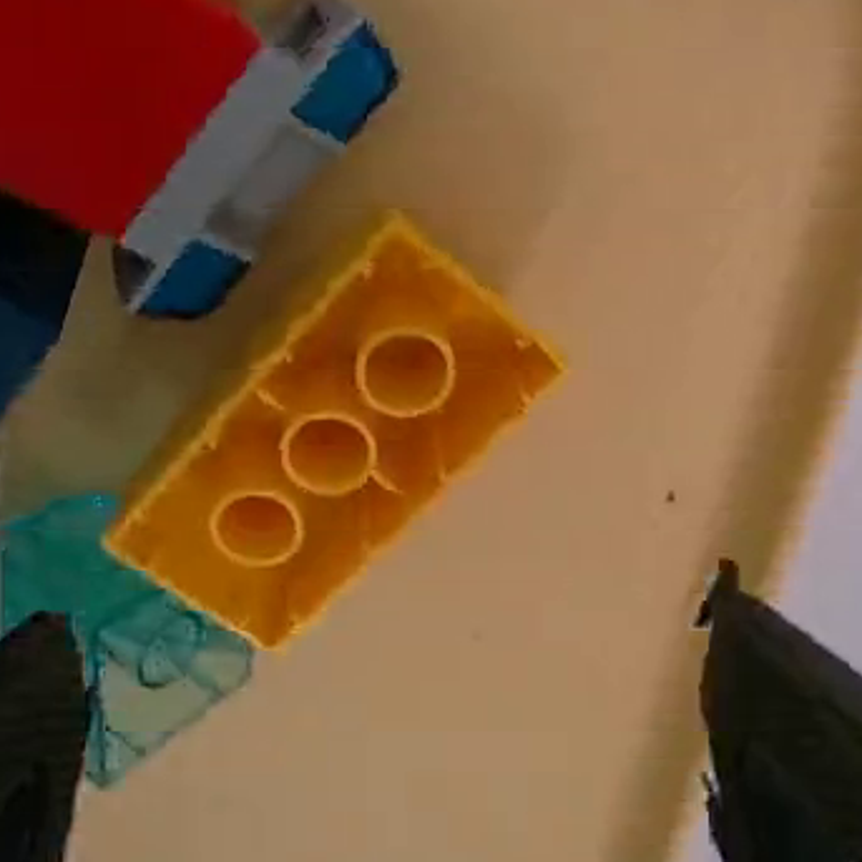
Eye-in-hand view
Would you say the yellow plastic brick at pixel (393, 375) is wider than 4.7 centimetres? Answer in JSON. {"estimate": false}
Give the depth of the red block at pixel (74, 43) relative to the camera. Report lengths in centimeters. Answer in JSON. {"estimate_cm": 11.2}
